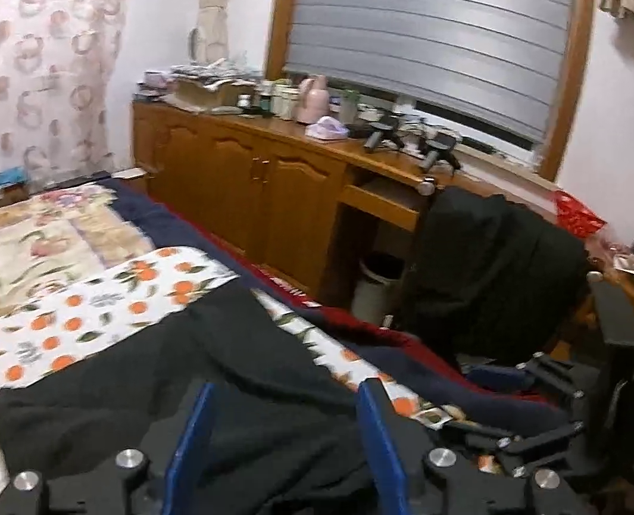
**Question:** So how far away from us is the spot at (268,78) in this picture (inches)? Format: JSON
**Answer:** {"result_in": 71}

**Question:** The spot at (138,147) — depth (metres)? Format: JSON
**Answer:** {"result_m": 2.03}

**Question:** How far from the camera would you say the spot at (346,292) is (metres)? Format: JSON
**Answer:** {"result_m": 1.70}

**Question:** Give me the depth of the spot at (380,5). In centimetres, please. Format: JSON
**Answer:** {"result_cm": 140}

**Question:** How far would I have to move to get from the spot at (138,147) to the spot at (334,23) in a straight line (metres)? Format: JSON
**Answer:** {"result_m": 1.38}

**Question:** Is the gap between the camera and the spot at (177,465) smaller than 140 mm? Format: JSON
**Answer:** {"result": true}

